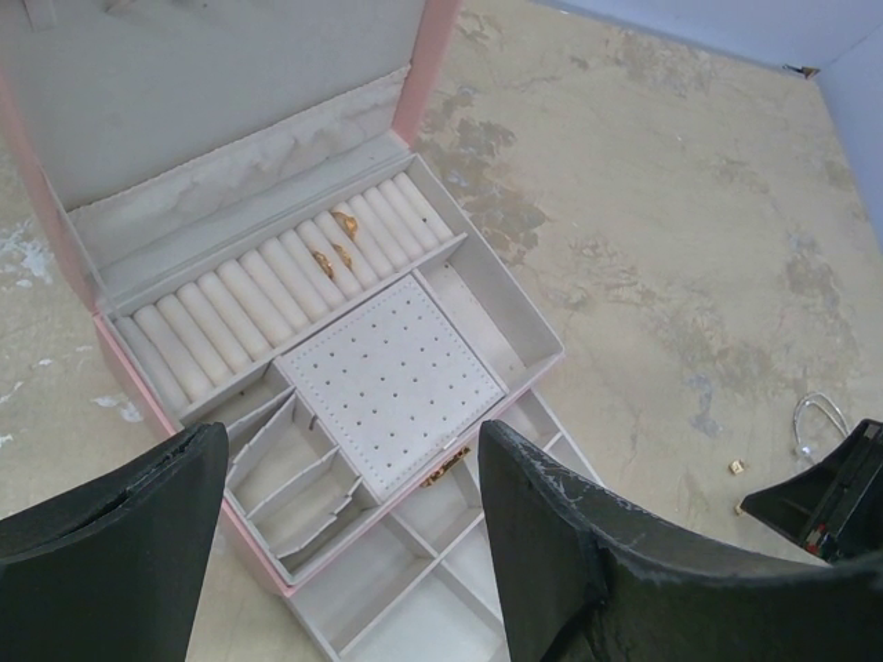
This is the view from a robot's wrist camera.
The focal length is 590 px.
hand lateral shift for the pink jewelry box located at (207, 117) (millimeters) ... left: 73
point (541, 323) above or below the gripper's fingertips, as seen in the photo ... above
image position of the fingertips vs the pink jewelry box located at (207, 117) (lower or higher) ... lower
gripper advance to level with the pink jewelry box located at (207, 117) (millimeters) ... 178
